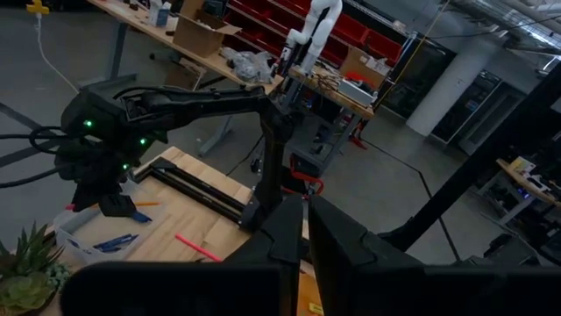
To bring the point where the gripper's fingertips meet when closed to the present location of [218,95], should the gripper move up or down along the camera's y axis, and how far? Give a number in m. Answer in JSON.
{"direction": "up", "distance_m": 0.143}

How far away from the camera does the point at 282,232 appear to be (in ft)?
0.241

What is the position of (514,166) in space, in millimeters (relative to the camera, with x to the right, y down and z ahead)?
(3878, 97, 4696)

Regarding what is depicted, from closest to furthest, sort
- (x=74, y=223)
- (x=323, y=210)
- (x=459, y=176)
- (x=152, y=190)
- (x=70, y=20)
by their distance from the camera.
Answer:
(x=323, y=210)
(x=74, y=223)
(x=459, y=176)
(x=152, y=190)
(x=70, y=20)

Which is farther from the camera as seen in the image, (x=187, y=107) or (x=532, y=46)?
(x=532, y=46)

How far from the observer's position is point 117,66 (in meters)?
2.823

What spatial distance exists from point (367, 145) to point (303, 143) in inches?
90.73

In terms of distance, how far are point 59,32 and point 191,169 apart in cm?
349.4

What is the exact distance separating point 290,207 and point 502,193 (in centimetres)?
636.1

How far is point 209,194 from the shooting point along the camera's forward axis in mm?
896

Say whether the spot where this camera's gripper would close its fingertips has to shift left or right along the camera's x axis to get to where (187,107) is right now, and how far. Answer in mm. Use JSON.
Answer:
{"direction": "left", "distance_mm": 172}

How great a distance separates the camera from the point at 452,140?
5976 mm

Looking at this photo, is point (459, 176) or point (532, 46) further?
point (532, 46)

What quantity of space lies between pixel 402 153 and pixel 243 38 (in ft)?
11.837

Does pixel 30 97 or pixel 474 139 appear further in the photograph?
pixel 474 139

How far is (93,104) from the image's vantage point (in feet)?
1.359

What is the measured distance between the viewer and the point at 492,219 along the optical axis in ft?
15.296

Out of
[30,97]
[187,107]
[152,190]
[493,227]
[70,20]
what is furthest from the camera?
[493,227]

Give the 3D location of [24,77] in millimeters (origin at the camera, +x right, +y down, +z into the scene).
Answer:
(-2136, -685, 2325)

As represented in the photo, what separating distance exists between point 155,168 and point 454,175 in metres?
0.827

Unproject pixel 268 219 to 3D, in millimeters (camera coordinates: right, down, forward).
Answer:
(-4, 17, 82)

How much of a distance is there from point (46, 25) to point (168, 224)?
380.5 cm

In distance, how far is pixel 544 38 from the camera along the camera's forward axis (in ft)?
13.576

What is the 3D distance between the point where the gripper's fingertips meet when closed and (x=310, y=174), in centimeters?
247.0

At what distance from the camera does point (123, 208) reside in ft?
1.547

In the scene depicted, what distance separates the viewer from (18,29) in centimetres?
286.0

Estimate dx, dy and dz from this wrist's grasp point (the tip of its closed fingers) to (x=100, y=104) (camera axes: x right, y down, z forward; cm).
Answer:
(-28.0, -10.3, 30.8)
